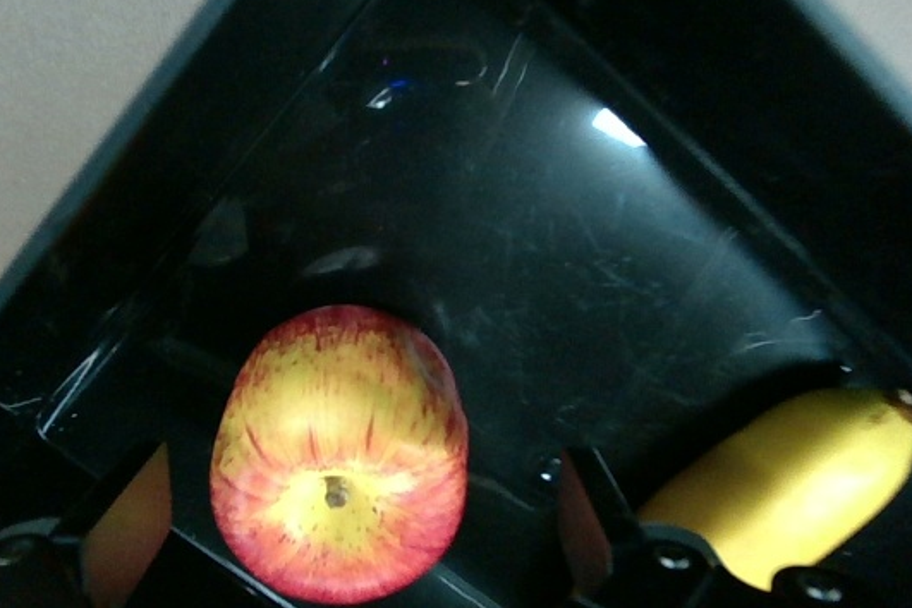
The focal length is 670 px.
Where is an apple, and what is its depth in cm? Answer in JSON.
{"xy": [340, 452], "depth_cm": 15.7}
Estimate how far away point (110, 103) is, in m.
0.205
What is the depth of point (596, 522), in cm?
12.0
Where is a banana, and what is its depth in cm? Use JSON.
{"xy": [784, 492], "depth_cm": 19.8}
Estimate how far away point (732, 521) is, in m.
0.201
